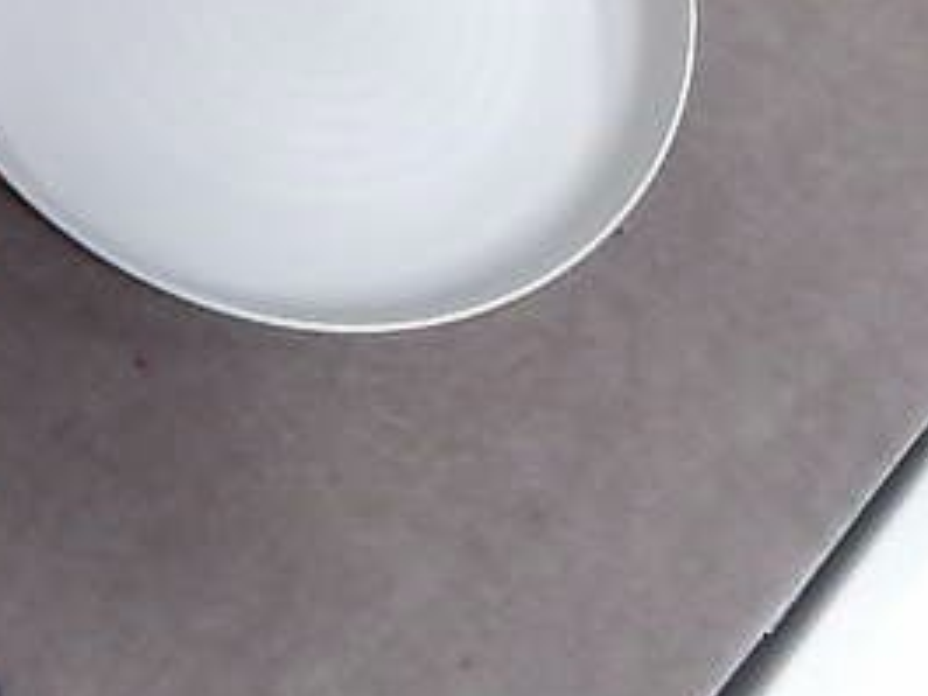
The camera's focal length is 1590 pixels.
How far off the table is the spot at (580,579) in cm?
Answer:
Measured up from the table, the spot at (580,579) is at 0.0 cm.
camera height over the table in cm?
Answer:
The camera is 34.6 cm above the table.
